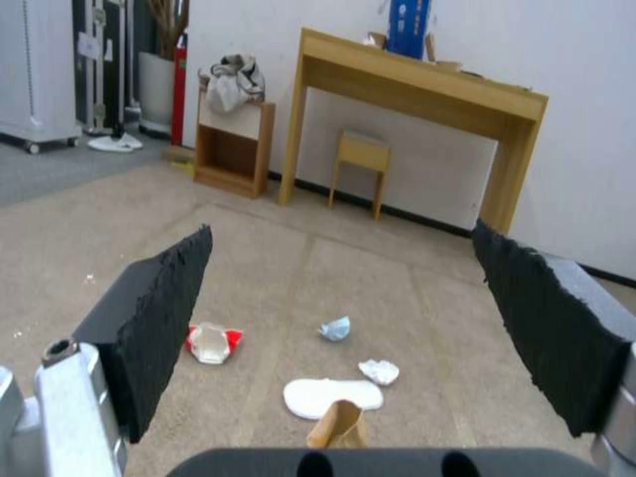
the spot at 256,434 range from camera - 721 mm
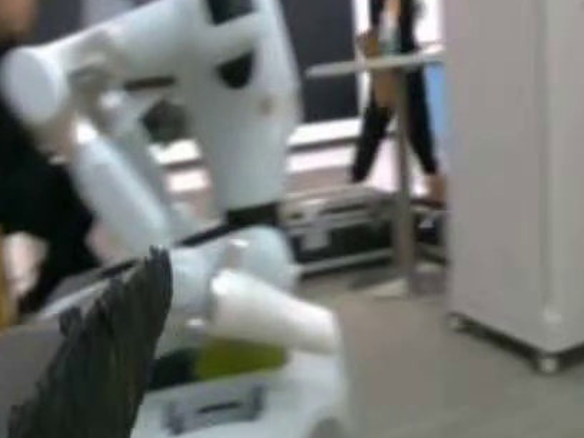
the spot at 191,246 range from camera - 1363 mm
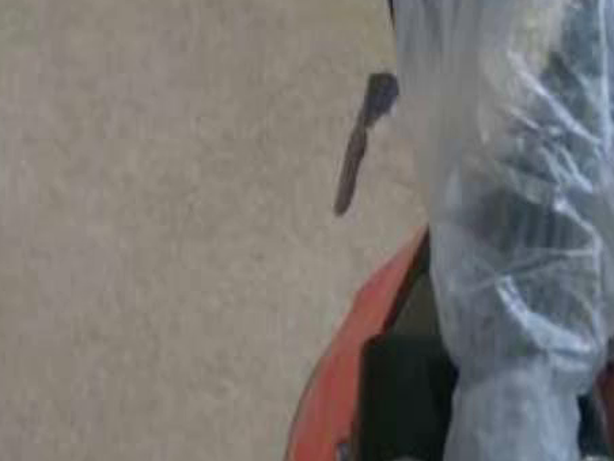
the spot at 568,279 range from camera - 91 mm
